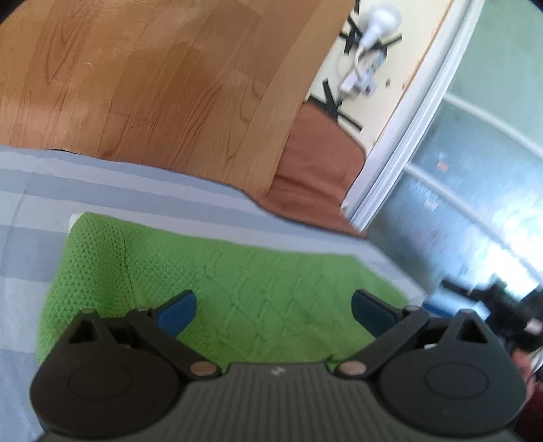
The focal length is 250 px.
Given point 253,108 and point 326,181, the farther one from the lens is point 326,181.
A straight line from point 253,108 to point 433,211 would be 55.0 cm long.
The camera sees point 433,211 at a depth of 61.5 cm.
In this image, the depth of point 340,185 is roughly 72.8 cm.
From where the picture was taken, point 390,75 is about 58.6 cm away.
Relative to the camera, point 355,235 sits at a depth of 62.4 cm.
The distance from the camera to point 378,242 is 73.2 cm.
